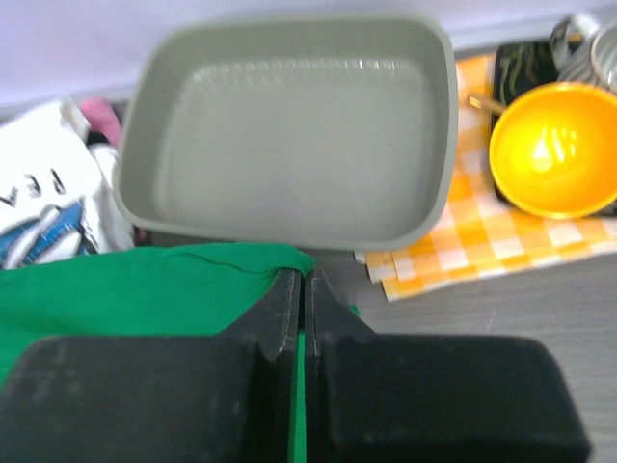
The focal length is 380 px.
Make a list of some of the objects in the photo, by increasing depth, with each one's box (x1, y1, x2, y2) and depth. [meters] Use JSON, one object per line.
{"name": "yellow bowl", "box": [490, 83, 617, 219], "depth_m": 0.332}
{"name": "orange checkered cloth", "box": [356, 56, 617, 301], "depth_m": 0.365}
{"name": "wooden spoon", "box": [468, 93, 507, 116], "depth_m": 0.386}
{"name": "black tray", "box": [493, 41, 617, 217], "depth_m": 0.387}
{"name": "white plastic bag", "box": [0, 99, 133, 269], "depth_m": 0.400}
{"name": "gray plastic bin", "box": [115, 14, 458, 250], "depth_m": 0.432}
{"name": "pink cloth", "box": [79, 97, 121, 148], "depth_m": 0.469}

